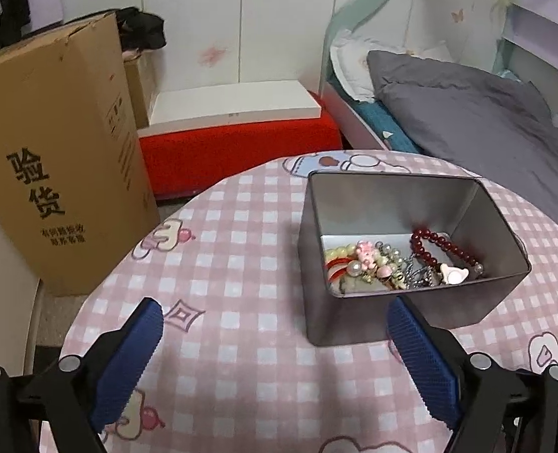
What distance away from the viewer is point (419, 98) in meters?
0.931

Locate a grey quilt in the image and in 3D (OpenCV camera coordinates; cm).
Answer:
(499, 132), at (76.7, -31.8, 84.1)

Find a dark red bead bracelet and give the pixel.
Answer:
[438,241]

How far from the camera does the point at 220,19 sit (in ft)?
3.335

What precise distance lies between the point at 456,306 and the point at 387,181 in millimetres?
97

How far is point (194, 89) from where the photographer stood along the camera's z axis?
1.179 metres

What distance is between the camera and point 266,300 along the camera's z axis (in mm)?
208

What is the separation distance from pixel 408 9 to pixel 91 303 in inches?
61.73

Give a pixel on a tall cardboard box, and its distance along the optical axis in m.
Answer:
[48, 157], 0.554 m

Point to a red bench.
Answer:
[238,146]

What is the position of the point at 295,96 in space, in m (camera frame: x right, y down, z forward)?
(0.066, -0.514, 1.151)

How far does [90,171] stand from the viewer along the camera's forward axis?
619mm

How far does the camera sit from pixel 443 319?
174mm

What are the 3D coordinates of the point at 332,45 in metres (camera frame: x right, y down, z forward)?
(0.229, -0.765, 1.145)

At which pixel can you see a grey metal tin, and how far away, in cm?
[488,227], 19.6 cm

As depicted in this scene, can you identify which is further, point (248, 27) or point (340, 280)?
point (248, 27)

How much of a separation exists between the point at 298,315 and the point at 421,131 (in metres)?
0.847

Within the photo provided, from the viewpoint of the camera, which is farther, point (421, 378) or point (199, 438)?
point (199, 438)

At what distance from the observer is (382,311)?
0.153 meters

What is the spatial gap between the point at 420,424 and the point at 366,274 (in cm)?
11.1

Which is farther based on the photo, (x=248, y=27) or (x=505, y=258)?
(x=248, y=27)

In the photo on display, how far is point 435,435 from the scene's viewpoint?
0.463 feet
